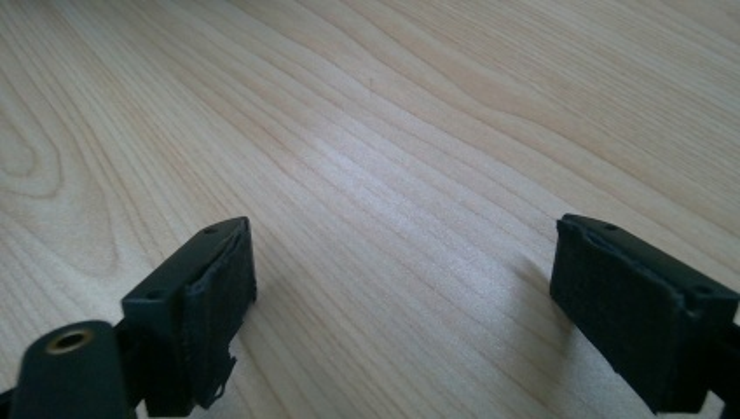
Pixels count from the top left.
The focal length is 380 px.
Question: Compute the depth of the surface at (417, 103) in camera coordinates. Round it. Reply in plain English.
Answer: In camera coordinates, the surface at (417, 103) has a depth of 5 inches.

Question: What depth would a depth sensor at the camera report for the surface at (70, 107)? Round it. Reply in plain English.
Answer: The z-distance from the camera to the surface at (70, 107) is 5 inches.

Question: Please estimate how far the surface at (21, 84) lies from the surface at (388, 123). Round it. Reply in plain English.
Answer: Straight-line distance, the surface at (21, 84) to the surface at (388, 123): 5 inches.

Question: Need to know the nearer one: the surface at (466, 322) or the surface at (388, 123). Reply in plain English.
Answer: Between the surface at (466, 322) and the surface at (388, 123), the lens is nearest to the surface at (466, 322).

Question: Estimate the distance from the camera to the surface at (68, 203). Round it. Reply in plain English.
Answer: The distance between the lens and the surface at (68, 203) is 5 inches.

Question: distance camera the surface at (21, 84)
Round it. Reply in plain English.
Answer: The range from the camera to the surface at (21, 84) is 5 inches.

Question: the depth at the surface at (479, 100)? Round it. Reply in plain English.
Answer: The distance between the lens and the surface at (479, 100) is 5 inches.

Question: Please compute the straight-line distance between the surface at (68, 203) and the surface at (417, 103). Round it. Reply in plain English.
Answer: The 3D distance between the surface at (68, 203) and the surface at (417, 103) comes to 5 inches.

